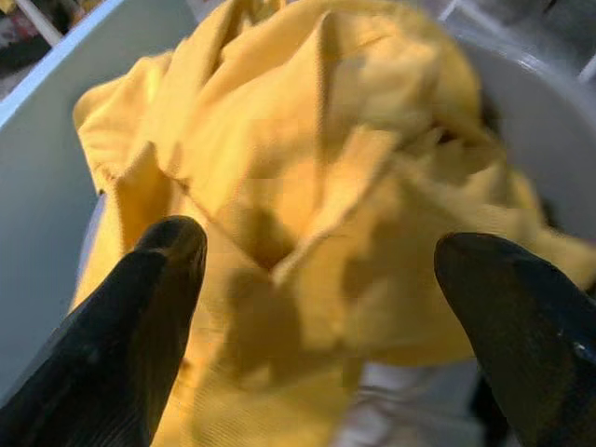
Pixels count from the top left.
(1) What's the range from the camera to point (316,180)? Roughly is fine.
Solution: I'd estimate 13cm.
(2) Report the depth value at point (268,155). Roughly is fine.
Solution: 13cm from the camera.
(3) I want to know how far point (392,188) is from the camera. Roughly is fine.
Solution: 13cm from the camera.
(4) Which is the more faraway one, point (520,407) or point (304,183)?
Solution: Farther: point (304,183)
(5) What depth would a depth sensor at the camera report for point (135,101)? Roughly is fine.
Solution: Its depth is about 26cm.
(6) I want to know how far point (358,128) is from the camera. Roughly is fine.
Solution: About 14cm from the camera.
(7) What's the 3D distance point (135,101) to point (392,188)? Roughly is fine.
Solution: About 21cm, straight-line.
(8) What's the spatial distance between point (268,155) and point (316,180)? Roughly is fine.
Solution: Roughly 2cm.
